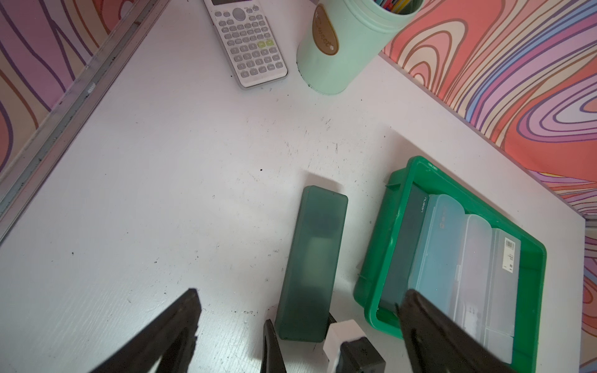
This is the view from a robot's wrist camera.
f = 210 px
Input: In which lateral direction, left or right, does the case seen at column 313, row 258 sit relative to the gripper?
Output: right
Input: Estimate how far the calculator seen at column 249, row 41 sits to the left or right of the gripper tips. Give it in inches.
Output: left 3.0 inches
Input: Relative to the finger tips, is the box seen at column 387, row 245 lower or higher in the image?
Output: higher
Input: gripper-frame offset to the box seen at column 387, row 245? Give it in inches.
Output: right 5.0 inches; down 4.8 inches; forward 6.6 inches
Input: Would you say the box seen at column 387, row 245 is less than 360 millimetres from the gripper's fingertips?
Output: yes
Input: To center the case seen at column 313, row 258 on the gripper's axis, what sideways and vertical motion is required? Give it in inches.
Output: right 0.8 inches; down 5.4 inches
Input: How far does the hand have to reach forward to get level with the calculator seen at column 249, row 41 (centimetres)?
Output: 30.4 centimetres
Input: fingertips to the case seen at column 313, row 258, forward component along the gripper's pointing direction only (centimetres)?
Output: 15.8 centimetres
